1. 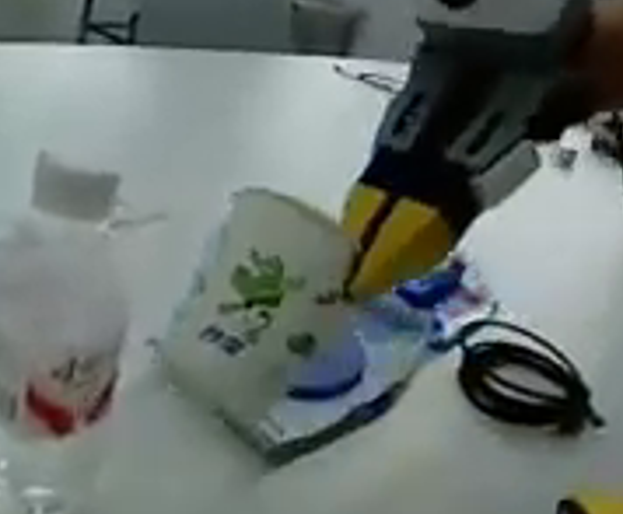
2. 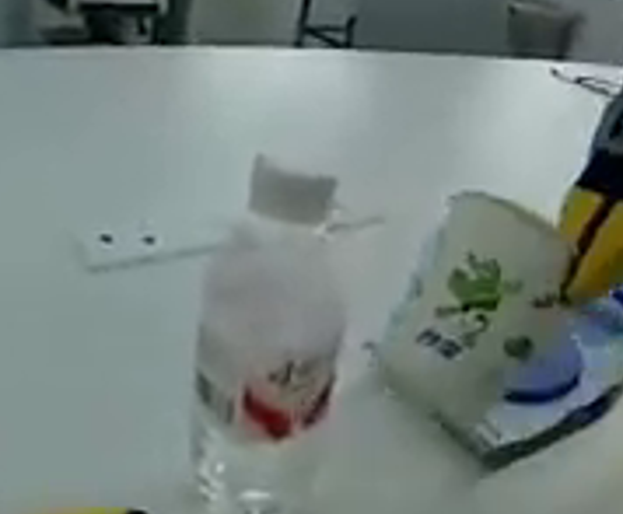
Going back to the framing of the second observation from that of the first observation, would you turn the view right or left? Left
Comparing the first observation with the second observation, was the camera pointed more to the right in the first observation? Yes
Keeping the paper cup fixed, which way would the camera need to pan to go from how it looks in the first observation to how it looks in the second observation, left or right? Left
